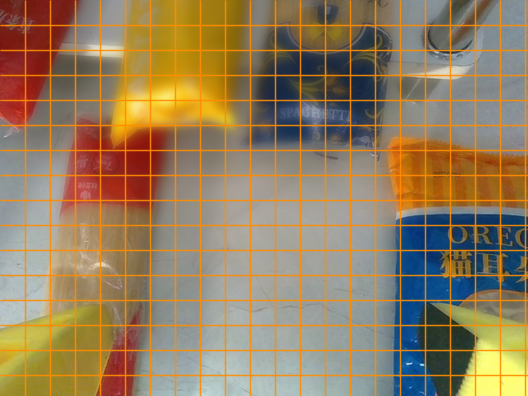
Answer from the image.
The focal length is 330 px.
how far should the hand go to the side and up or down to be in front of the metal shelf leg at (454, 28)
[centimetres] right 10.4 centimetres / up 7.9 centimetres
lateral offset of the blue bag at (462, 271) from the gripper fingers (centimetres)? right 11.4 centimetres
